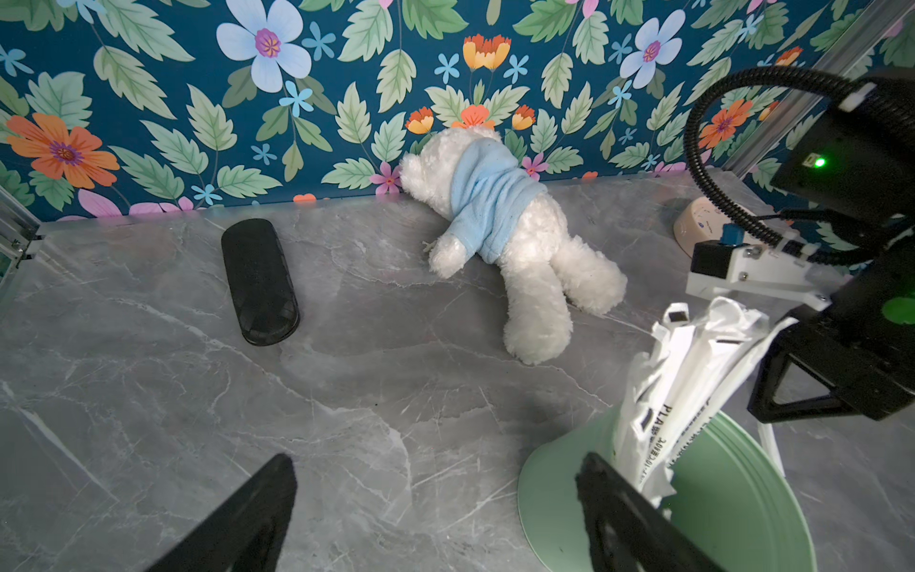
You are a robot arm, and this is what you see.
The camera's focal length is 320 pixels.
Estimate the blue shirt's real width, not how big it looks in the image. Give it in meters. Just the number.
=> 0.09
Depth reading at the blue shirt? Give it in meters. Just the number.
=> 0.37
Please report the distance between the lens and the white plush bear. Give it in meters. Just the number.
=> 0.35
